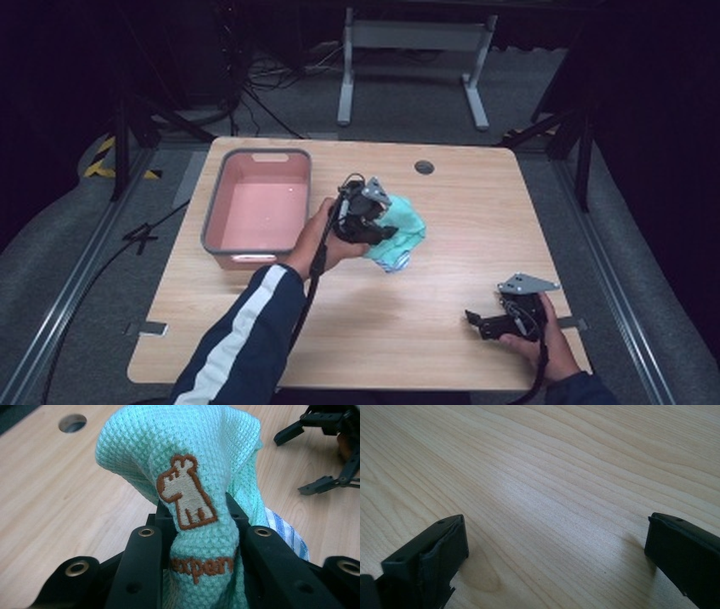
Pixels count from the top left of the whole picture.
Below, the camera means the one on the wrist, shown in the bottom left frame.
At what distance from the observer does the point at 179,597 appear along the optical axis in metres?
0.075

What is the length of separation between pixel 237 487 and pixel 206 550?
0.174ft

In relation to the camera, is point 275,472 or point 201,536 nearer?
point 201,536

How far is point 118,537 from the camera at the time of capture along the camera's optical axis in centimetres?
23.9

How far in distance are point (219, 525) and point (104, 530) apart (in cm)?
20.7

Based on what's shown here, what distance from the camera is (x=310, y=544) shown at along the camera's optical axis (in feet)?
0.765

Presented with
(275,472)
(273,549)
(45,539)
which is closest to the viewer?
(273,549)

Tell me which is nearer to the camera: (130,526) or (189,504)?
(189,504)

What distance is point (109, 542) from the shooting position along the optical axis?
0.774 ft

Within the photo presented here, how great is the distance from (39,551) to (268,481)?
0.327 meters

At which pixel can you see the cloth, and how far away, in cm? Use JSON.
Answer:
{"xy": [191, 469], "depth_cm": 7.4}

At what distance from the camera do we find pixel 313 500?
0.260 m

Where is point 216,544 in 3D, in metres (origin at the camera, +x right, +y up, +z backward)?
(0.014, -0.014, -0.071)

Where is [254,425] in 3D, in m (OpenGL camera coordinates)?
(0.042, 0.047, -0.104)

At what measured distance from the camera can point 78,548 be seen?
23.3cm

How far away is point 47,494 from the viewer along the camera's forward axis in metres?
0.267

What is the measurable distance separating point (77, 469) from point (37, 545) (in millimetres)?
120

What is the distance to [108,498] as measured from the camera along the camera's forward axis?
0.863ft
